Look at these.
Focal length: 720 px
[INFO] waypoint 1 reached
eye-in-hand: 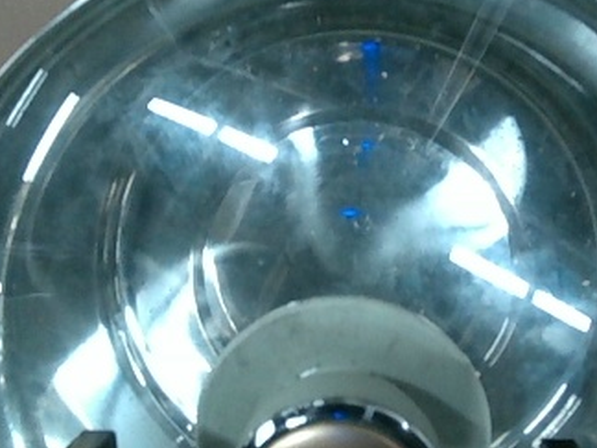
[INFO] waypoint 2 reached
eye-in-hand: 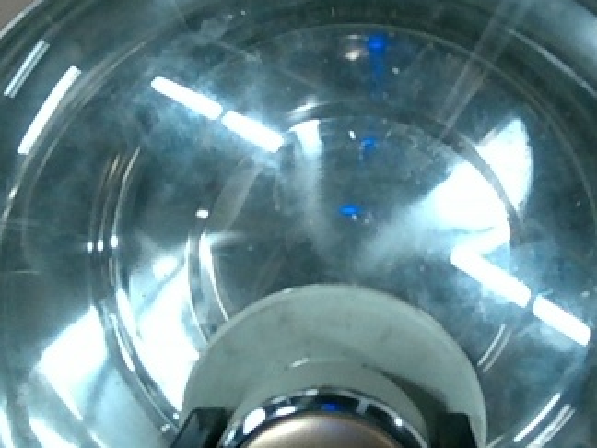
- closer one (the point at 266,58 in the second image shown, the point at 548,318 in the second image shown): The point at 266,58 in the second image shown
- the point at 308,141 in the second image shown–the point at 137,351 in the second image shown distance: 4 inches
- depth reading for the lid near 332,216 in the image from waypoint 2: 12 inches
